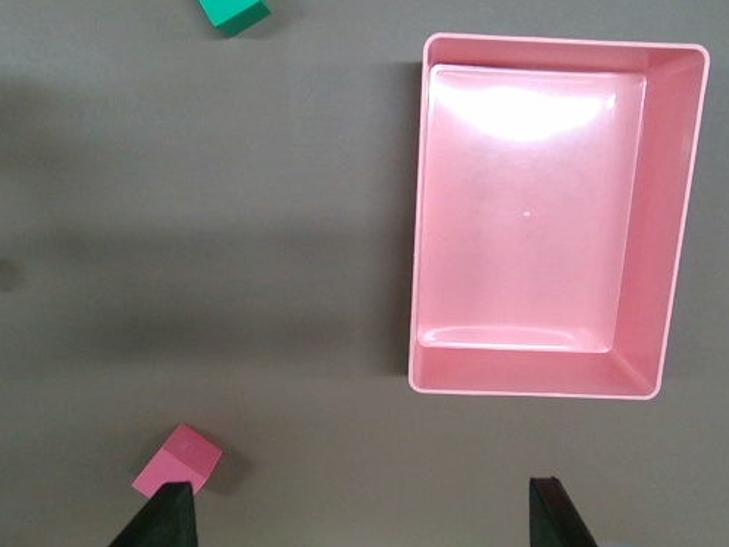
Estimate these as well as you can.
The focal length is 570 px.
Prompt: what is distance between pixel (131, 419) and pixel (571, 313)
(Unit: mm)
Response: about 519 millimetres

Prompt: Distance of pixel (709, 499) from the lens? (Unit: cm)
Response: about 65.5 centimetres

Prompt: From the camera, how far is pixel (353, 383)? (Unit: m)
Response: about 0.649 metres

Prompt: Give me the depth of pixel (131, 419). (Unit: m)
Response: about 0.677 metres

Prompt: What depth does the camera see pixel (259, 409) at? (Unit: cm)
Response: about 66.4 centimetres

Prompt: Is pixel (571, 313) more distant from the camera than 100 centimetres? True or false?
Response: false

